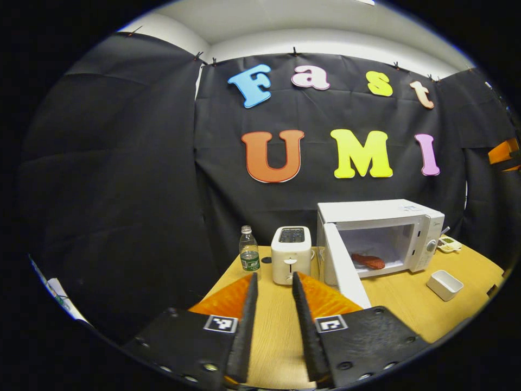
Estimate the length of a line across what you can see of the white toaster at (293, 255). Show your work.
Real size ≈ 11.6 cm
Opposite edges: (271, 256), (312, 255)
Size in pixels = √((312 − 271)² + (256 − 255)²) = 41 px
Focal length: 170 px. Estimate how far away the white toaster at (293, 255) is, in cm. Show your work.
Distance from the camera = focal length × real size ÷ size in pixels = 170 × 11.6 ÷ 41 = 48.1 cm
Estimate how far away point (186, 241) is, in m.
0.724
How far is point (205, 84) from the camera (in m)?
0.769
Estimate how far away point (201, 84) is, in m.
0.767
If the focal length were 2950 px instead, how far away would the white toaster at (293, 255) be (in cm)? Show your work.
Distance from the camera = focal length × real size ÷ size in pixels = 2950 × 11.6 ÷ 41 = 834.6 cm
